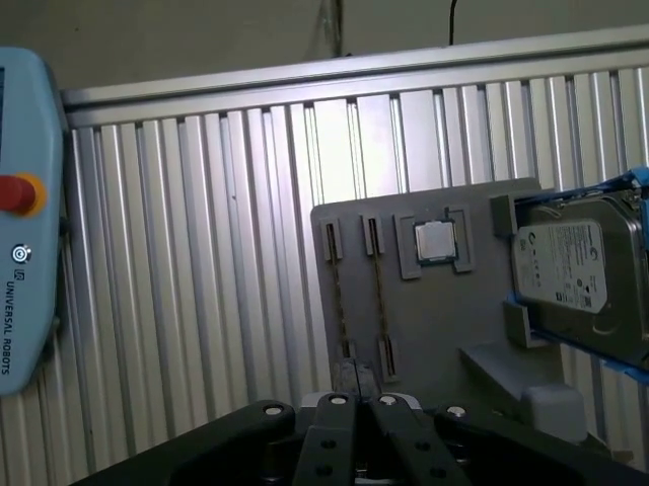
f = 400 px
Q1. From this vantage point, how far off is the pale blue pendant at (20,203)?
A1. 12.5 inches.

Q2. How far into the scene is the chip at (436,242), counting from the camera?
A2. Roughly 13.5 inches from the viewpoint.

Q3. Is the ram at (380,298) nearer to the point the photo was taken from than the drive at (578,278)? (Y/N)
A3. N

